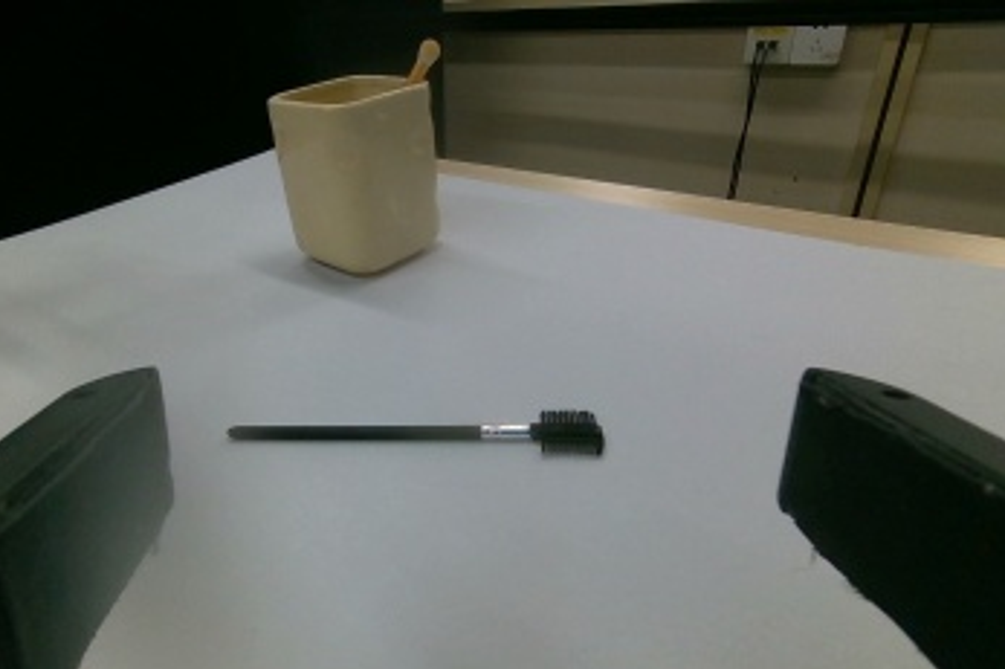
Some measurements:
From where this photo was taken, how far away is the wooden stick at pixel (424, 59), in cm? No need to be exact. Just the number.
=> 38
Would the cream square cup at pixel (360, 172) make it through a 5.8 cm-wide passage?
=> No.
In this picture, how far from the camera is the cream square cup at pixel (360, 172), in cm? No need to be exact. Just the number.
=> 37
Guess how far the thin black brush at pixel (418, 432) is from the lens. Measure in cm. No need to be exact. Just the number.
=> 27
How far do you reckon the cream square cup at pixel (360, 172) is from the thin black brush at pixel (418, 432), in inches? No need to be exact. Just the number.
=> 7
